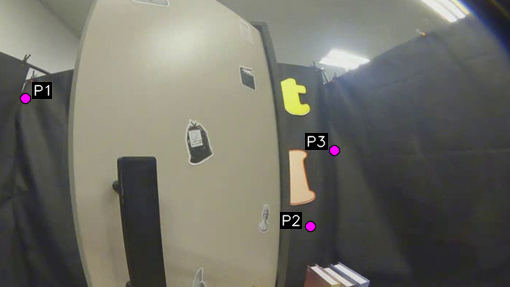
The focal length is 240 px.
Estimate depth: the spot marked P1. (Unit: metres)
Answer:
0.808 metres
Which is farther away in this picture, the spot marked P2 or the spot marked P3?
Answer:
the spot marked P3
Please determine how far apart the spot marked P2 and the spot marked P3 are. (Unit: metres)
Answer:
0.485 metres
